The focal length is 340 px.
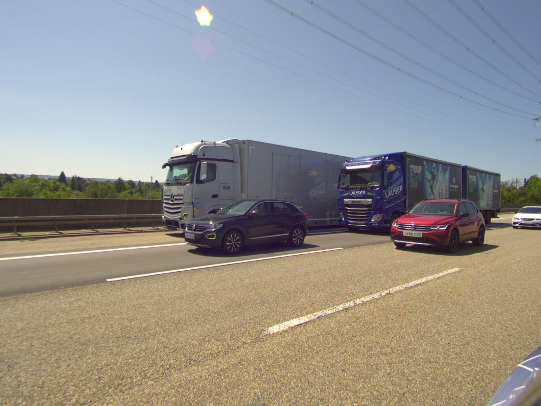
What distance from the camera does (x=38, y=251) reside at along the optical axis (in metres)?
9.18

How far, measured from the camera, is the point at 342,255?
9270mm

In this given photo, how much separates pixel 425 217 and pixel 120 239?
10364 mm

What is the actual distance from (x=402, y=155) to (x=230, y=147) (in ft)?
28.4

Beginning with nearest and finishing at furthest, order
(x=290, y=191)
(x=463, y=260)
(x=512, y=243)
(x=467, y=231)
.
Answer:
(x=463, y=260)
(x=467, y=231)
(x=512, y=243)
(x=290, y=191)

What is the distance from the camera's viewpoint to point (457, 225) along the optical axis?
402 inches

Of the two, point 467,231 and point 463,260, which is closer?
point 463,260

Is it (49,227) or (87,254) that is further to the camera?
(49,227)

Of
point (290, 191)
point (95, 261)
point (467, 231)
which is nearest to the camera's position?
point (95, 261)

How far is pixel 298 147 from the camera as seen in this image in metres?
16.9

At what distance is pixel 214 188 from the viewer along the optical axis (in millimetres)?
13463

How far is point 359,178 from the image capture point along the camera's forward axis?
17618mm

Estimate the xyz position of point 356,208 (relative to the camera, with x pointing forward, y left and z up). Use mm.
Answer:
(16120, -4083, -238)

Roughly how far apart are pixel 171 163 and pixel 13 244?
6375 mm

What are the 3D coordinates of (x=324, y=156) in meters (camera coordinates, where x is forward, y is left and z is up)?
(18.17, -2.88, 2.39)

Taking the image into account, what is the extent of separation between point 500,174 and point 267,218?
82.9 ft

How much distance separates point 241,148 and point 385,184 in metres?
6.74

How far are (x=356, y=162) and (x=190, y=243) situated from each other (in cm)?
1008

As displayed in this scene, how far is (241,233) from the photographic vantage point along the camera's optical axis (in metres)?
9.50

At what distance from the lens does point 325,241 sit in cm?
1226

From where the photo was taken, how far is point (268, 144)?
15.4 metres

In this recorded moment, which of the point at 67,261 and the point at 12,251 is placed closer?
the point at 67,261

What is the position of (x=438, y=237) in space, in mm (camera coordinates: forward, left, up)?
(10062, -4939, -961)
